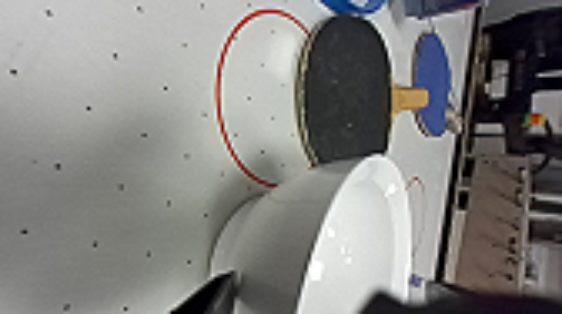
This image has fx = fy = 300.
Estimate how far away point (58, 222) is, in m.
0.120
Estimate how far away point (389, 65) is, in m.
0.325
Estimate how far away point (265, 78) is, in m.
0.204
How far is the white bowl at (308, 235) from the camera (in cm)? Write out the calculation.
Real span ≈ 12.0 cm
Endpoints: (222, 235), (409, 235)
Span in pixels = 409 - 222 = 187 px
Depth = focal length * real span / span in pixels = 300 * 12.0 / 187 = 19.3 cm
